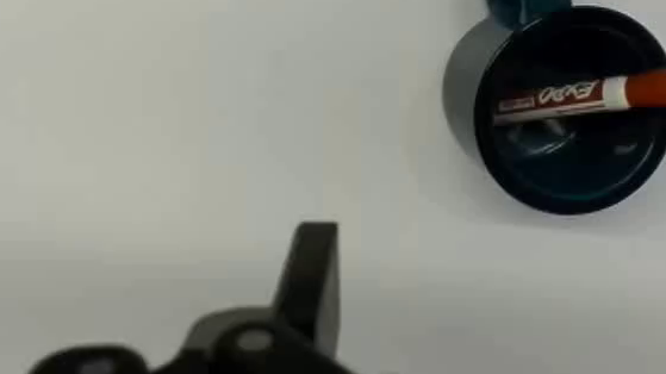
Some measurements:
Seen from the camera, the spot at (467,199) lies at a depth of 512 millimeters.
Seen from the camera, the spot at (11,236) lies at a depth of 488 millimeters.
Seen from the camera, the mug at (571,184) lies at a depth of 439 millimeters.
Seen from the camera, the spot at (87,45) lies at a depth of 467 millimeters.
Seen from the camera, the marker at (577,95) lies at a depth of 426 millimeters.
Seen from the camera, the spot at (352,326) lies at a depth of 522 millimeters.
